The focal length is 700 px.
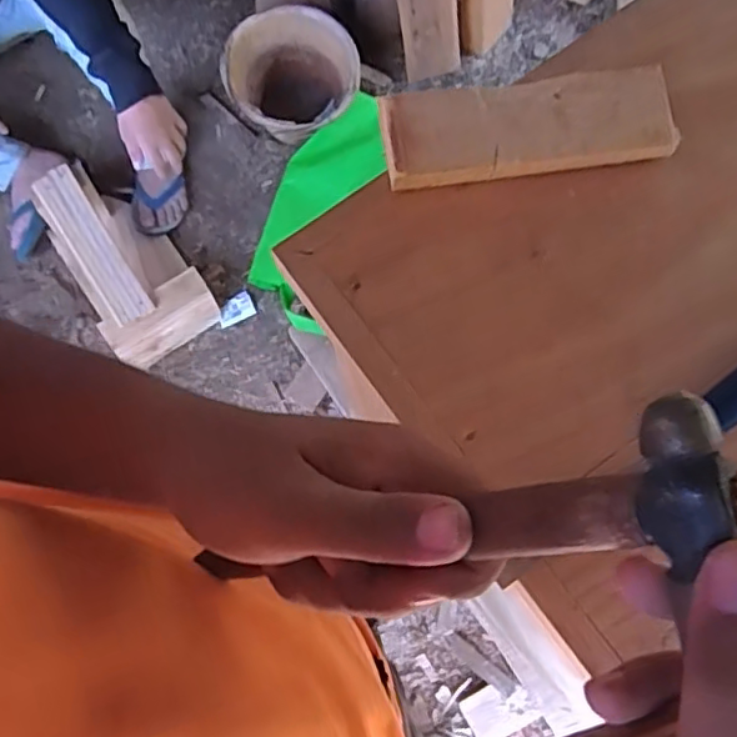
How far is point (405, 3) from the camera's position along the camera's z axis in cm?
146.0

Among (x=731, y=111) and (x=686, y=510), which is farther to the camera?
(x=731, y=111)

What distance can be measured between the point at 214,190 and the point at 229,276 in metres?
0.205

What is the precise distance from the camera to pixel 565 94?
1.397 ft

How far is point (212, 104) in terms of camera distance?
1.566 m

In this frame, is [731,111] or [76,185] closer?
[731,111]

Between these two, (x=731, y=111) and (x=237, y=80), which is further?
(x=237, y=80)

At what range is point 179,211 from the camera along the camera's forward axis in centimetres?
149.0

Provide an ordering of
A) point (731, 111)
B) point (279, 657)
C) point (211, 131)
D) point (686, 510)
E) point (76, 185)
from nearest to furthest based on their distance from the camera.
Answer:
1. point (686, 510)
2. point (279, 657)
3. point (731, 111)
4. point (76, 185)
5. point (211, 131)

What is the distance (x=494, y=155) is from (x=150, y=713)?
1.096 feet

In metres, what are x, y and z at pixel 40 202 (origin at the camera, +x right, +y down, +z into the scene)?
(-0.631, -0.318, 1.375)

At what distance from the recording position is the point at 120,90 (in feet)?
3.579

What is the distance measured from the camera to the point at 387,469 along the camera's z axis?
0.227m

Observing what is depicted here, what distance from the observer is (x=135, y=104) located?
1056 millimetres

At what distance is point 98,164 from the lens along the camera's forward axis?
62.51 inches

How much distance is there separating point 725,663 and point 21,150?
1596 mm

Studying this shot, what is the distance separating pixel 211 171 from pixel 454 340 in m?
1.245

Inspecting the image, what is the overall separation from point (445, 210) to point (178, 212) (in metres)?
1.167

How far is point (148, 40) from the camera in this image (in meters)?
1.612

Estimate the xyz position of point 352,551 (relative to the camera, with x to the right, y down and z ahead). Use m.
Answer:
(-0.005, 0.057, 0.215)

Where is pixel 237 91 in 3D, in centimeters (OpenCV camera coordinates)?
(-26.7, -56.6, 147.4)

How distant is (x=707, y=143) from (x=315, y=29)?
1239 mm

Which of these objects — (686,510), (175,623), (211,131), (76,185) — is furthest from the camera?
(211,131)
